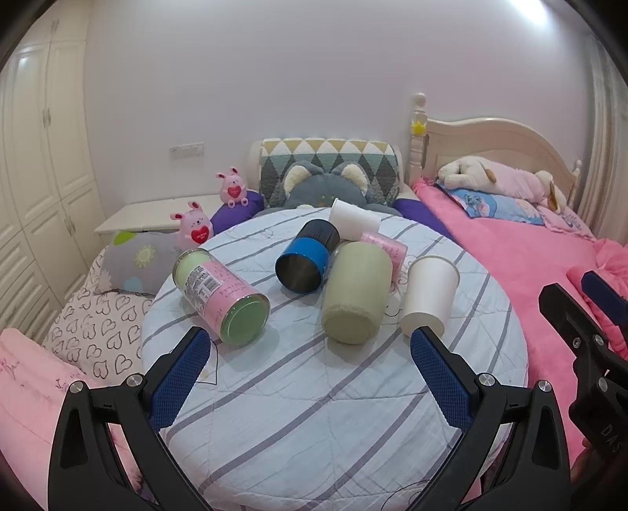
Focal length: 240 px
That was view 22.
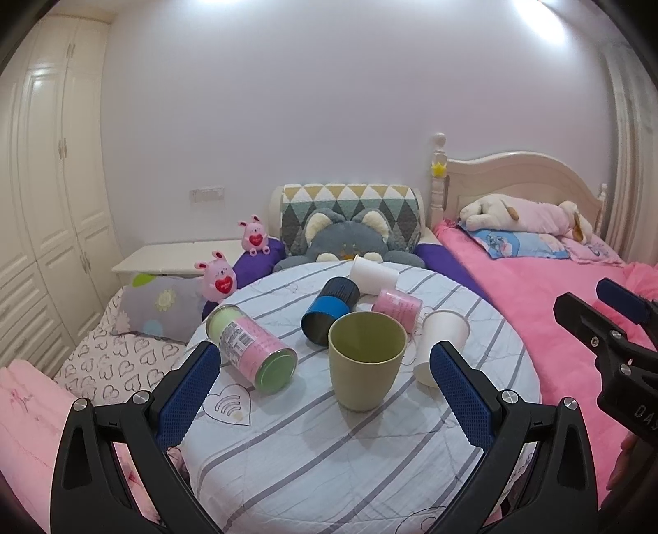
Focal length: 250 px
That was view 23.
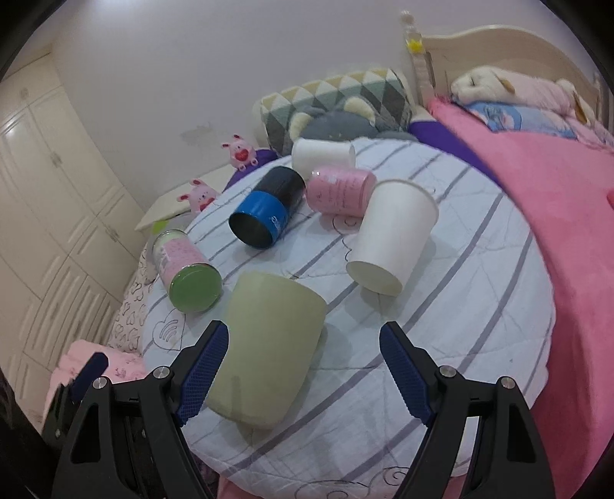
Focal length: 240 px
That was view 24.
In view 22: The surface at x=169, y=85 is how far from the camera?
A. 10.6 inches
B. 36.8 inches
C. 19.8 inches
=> B. 36.8 inches
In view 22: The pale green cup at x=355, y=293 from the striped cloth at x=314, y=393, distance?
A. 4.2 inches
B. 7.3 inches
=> A. 4.2 inches
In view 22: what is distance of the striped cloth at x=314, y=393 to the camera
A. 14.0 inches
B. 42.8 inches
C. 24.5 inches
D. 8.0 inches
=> D. 8.0 inches
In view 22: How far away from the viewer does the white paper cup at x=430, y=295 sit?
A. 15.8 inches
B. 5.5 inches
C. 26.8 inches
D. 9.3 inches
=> D. 9.3 inches
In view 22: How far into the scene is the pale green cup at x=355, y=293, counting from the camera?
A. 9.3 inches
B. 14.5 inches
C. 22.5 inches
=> A. 9.3 inches
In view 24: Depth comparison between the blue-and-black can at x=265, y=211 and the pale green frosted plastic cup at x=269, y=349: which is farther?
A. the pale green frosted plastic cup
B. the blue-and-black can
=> B. the blue-and-black can
